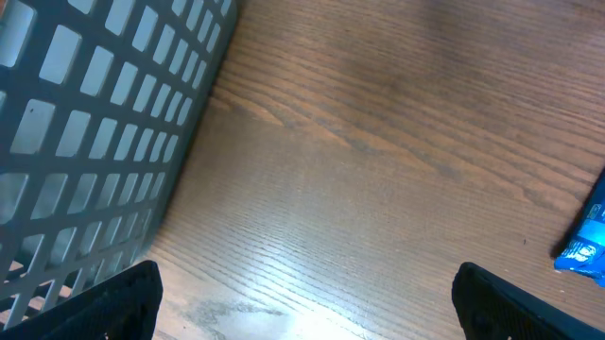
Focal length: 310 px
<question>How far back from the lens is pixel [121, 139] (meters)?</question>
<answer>~0.226 meters</answer>
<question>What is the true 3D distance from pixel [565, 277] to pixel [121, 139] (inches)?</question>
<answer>~15.7 inches</answer>
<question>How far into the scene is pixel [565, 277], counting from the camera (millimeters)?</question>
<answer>~280 millimeters</answer>
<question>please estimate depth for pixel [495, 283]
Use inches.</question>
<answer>~3.0 inches</answer>
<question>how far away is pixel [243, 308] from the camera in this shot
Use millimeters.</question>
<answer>~321 millimeters</answer>
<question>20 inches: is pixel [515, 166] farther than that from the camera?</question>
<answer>No</answer>
